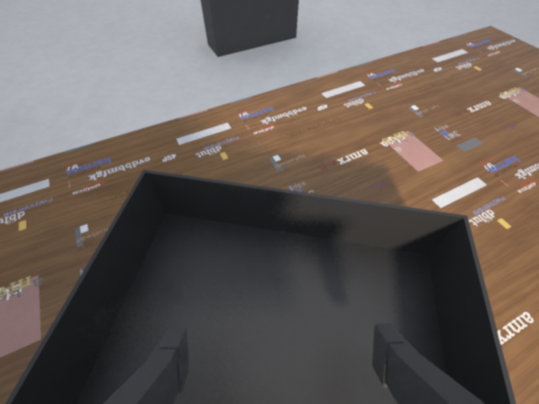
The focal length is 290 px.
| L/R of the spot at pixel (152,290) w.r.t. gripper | left |
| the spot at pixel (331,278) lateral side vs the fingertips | right |
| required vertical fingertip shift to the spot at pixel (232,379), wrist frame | 1.3 inches down |
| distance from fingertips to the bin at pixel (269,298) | 2.1 inches |
